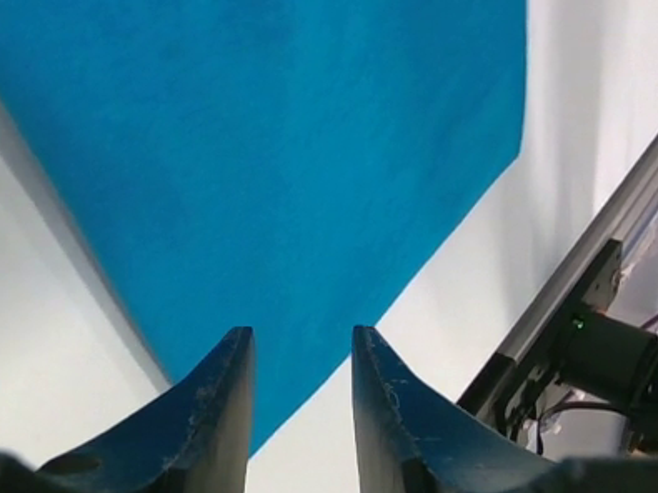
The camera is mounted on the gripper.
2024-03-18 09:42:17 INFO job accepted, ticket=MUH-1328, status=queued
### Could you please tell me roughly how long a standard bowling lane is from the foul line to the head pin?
A standard bowling lane is about 60 feet, or 18.3 metres, from the foul line to the head pin.

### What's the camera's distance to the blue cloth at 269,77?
Its depth is about 20.1 cm.

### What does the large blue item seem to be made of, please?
Soft fabric

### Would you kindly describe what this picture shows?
A gripper's two fingers are held over a blue cloth on a white surface, with some dark equipment and cables at the right.

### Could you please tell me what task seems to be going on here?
A robot gripper seems to be getting ready to handle a piece of cloth.

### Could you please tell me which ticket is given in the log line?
MUH-1328

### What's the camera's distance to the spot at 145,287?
Its depth is about 19.1 cm.

